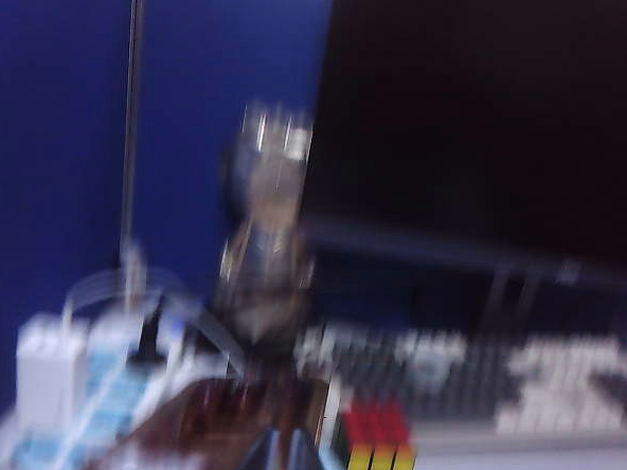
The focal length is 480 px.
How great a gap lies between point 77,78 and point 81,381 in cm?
29.0

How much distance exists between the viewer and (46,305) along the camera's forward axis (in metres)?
0.479

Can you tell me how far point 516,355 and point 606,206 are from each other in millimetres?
197

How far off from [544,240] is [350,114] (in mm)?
260

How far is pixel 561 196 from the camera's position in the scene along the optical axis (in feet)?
1.693

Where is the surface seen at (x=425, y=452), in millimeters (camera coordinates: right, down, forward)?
(109, 212, 465)

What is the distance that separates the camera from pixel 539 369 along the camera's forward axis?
1.800 feet

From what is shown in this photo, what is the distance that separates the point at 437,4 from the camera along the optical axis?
0.460 metres

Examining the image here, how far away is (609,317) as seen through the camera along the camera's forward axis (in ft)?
2.341

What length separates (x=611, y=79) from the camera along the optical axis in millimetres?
483

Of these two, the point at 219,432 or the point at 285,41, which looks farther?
the point at 285,41

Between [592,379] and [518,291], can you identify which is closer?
[592,379]

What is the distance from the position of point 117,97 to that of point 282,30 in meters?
0.216

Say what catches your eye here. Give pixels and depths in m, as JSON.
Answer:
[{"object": "colour cube", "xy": [377, 459], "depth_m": 0.380}]

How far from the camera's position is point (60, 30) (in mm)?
448

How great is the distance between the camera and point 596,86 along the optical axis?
48.5 cm

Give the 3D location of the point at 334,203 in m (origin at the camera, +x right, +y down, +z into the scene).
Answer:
(0.022, -0.033, 0.512)
